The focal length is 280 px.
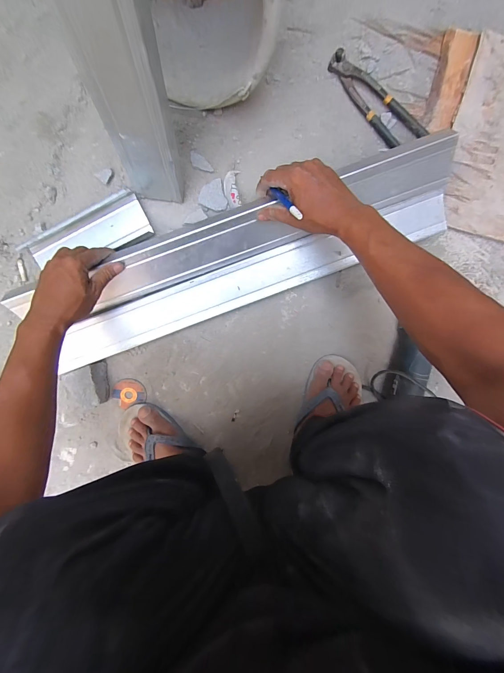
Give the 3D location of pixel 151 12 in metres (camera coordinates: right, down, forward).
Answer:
(-0.152, -0.489, 0.425)

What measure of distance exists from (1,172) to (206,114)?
0.365m

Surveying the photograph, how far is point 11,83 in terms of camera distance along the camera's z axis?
0.459m

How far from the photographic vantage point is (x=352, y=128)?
1.638ft

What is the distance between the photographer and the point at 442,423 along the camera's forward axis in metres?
0.173

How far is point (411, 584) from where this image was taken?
13.6cm

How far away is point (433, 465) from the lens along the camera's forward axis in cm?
15.1

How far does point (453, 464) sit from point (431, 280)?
205 mm

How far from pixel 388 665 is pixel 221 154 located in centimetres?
61.8

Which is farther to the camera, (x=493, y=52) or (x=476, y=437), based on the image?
(x=493, y=52)

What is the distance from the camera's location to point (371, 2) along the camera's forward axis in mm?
472

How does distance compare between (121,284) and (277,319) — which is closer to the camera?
(121,284)

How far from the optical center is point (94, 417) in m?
0.562

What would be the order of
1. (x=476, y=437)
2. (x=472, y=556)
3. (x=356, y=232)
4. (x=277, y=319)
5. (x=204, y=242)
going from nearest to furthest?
(x=472, y=556)
(x=476, y=437)
(x=356, y=232)
(x=204, y=242)
(x=277, y=319)

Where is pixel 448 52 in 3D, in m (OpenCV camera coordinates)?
(0.337, -0.487, 0.481)

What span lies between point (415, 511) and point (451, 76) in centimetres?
69.3

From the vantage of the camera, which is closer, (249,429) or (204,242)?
(204,242)

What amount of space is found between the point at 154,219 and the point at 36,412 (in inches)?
13.55

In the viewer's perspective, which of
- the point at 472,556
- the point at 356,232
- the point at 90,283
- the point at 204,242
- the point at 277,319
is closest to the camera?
the point at 472,556

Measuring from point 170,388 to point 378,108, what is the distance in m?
0.634

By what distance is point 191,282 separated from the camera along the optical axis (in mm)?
492

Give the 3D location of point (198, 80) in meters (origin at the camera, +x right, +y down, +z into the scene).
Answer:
(-0.087, -0.417, 0.458)

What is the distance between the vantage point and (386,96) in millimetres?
481
